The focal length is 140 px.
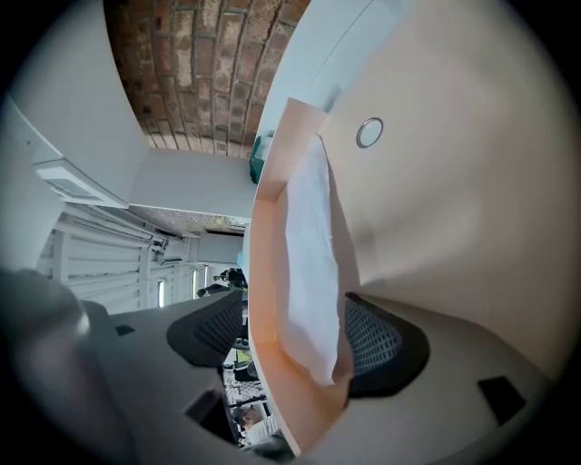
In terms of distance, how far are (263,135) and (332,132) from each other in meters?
0.298

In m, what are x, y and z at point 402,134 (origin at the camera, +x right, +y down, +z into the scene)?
(0.073, -0.062, 0.065)

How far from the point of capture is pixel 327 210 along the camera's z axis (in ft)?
0.443

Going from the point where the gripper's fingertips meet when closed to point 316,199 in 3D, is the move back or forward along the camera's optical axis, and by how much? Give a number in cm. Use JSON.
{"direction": "forward", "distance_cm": 5.1}

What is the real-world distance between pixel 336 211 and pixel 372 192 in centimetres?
4.0

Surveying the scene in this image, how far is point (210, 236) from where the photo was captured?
2279 millimetres

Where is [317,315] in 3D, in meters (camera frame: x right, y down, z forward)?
(0.030, 0.098, 0.141)

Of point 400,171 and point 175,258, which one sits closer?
point 400,171

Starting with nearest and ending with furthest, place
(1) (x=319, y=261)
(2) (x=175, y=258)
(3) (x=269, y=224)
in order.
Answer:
1. (1) (x=319, y=261)
2. (3) (x=269, y=224)
3. (2) (x=175, y=258)

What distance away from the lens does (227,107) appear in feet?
1.089

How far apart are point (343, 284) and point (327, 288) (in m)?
0.024

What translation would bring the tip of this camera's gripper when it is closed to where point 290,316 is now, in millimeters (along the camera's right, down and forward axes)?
(6, 80, 84)

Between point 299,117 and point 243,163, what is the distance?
1.360 ft

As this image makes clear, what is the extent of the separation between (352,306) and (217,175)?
53.1 cm

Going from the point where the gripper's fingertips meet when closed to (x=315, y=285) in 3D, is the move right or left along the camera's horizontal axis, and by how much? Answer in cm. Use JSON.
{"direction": "right", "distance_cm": 3.4}

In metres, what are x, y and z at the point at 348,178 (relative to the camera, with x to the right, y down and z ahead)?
(0.051, -0.045, 0.113)

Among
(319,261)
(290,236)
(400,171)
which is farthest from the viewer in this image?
(290,236)

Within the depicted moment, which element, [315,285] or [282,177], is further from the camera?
[282,177]

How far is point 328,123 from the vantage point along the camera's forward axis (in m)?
0.146

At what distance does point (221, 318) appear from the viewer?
0.199ft

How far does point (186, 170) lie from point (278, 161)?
418 mm

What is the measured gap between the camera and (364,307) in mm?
64

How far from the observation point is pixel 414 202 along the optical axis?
0.060 m

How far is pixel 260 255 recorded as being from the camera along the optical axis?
0.236 m

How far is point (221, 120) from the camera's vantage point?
37.7 cm

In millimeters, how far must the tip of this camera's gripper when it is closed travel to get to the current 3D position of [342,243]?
65

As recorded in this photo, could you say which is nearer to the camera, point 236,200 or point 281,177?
point 281,177
